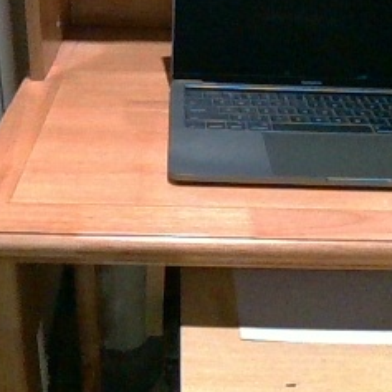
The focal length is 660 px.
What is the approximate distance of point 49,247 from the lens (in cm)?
40.5

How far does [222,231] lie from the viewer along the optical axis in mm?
412

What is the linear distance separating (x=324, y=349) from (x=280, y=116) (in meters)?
0.221

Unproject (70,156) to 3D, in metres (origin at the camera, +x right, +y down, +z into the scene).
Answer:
(-0.096, -0.030, 0.503)

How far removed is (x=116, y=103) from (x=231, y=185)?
174 mm

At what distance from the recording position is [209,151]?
50.7 cm

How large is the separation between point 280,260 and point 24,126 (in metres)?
0.259

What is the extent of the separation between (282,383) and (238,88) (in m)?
0.312

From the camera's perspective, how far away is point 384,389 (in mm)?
395

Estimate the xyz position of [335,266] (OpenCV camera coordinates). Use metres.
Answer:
(0.086, 0.044, 0.410)

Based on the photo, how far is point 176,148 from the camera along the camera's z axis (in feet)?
1.668

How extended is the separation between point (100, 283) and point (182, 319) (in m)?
0.624

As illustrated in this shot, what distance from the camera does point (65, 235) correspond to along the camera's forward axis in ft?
1.335

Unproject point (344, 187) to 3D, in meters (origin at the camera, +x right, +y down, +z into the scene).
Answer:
(0.106, -0.006, 0.475)

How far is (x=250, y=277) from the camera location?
48.9 centimetres

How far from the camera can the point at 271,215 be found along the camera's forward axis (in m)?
0.430

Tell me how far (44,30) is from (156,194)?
275 mm

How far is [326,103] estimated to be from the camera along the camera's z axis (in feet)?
1.966
